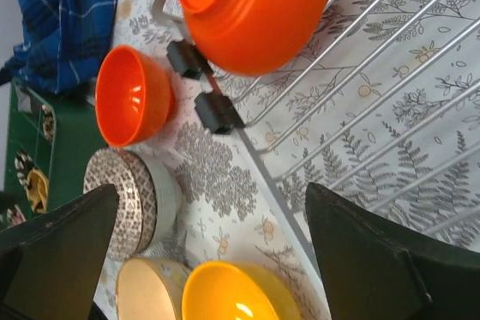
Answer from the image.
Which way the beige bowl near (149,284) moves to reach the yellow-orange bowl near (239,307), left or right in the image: right.
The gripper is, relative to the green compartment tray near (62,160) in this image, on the right.
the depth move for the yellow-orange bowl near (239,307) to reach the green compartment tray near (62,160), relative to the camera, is farther
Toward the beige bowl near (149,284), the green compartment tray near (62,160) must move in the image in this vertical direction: down.
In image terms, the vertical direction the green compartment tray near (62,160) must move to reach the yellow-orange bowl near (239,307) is down.
